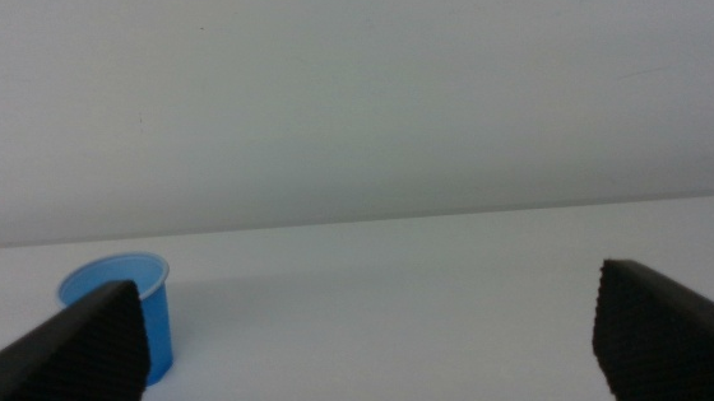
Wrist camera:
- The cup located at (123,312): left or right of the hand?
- Left.
